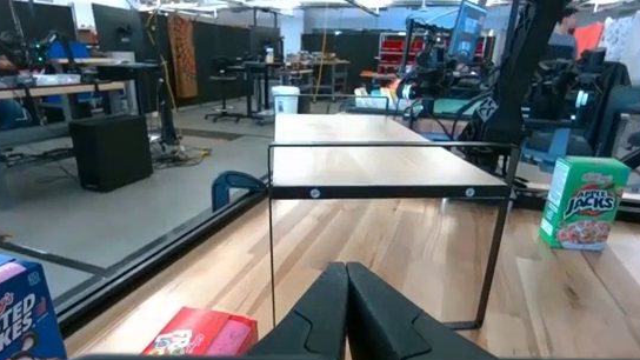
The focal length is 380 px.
1. Would someone who claims the black frame bar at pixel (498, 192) lies left of the image centre be mistaken?
yes
2. Should a rope on the black frame bar be pulled rightwards to centre it in the frame?
no
